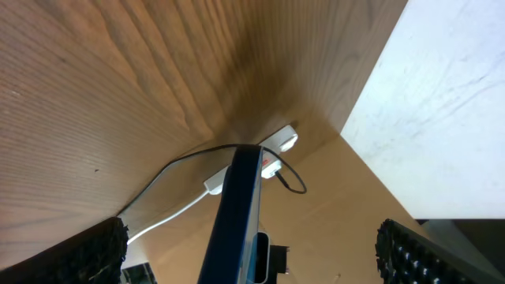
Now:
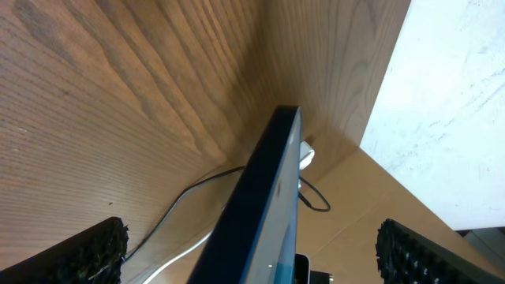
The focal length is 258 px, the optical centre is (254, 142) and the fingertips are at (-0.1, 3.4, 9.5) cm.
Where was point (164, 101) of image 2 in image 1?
[159, 76]
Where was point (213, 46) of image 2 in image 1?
[213, 28]
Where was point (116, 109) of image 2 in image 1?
[111, 80]
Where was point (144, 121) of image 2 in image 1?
[138, 94]
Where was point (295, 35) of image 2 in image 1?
[294, 24]
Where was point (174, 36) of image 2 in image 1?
[177, 14]
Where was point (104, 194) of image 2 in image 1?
[91, 161]
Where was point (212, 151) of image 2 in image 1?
[201, 127]
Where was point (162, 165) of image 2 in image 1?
[150, 137]
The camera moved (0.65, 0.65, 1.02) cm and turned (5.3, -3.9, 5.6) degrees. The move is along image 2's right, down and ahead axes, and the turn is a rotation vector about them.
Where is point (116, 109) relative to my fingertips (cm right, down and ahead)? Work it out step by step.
In image 1: (111, 80)
Lens distortion: small
With the camera's turn undone = (111, 80) rotated by (-5.3, 3.9, -5.6) degrees = (131, 119)
Shift in x = 131 - 116 = 15 px
Pixels from centre = 131 - 254 = -123 px
Depth = (focal length · move right - pixels from centre · move ahead) / shift = (258 · 0.65 - (-123) · 1.02) / 15 = (167.7 - (-125.46)) / 15 = 293.16 / 15 = 19.5 cm
Right of the camera ≈ -10.6 cm
Down from the camera ≈ -2.5 cm
From the fingertips = (right, down, depth) - fingertips = (-10.6, -2.5, 19.5) - (-0.1, 3.4, 9.5) = (-10.5, -5.9, 10.0) cm
Between the fingers? no
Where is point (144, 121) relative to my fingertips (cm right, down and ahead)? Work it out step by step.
In image 1: (138, 94)
Lens distortion: small
With the camera's turn undone = (138, 94) rotated by (-5.3, 3.9, -5.6) degrees = (157, 130)
Shift in x = 157 - 144 = 13 px
Pixels from centre = 157 - 254 = -97 px
Depth = (focal length · move right - pixels from centre · move ahead) / shift = (258 · 0.65 - (-97) · 1.02) / 13 = (167.7 - (-98.94)) / 13 = 266.64 / 13 = 20.5 cm
Right of the camera = (x - centre x) · depth / focal length = (144 - 254) · 20.5 / 258 = -8.7 cm
Down from the camera = (y - centre y) · depth / focal length = (121 - 142) · 20.5 / 258 = -1.7 cm
From the fingertips = (right, down, depth) - fingertips = (-8.7, -1.7, 20.5) - (-0.1, 3.4, 9.5) = (-8.6, -5.1, 11.0) cm
Between the fingers? no
